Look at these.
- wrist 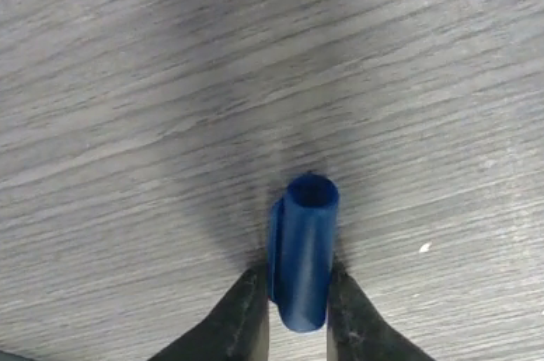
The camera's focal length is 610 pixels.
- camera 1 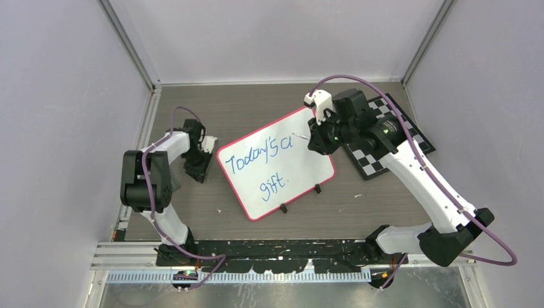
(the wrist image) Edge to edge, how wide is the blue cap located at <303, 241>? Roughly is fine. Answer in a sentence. I'd estimate 15 mm.
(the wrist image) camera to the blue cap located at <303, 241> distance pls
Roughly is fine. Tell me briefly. Estimated at 126 mm.
